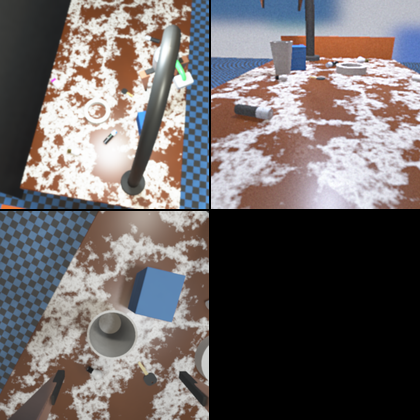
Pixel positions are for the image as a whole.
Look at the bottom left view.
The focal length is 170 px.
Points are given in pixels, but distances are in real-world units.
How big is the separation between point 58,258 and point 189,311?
0.787 m

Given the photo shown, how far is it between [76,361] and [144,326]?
0.157 metres

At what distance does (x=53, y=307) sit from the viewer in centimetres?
32.7

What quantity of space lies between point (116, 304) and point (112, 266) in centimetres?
7.2

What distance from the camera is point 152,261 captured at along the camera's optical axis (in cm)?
31.6

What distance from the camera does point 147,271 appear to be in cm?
23.9

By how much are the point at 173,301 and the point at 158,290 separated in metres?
0.028

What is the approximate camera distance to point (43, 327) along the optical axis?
33.2cm

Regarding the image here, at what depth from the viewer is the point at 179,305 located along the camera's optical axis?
32.7 cm

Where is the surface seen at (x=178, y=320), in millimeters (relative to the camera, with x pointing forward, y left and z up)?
(331, -145, -11)

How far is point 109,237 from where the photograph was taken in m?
0.310

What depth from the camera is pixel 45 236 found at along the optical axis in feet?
2.960

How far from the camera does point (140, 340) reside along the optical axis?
1.104 ft

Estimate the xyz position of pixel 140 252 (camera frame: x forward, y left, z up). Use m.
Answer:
(0.314, -0.068, 0.117)
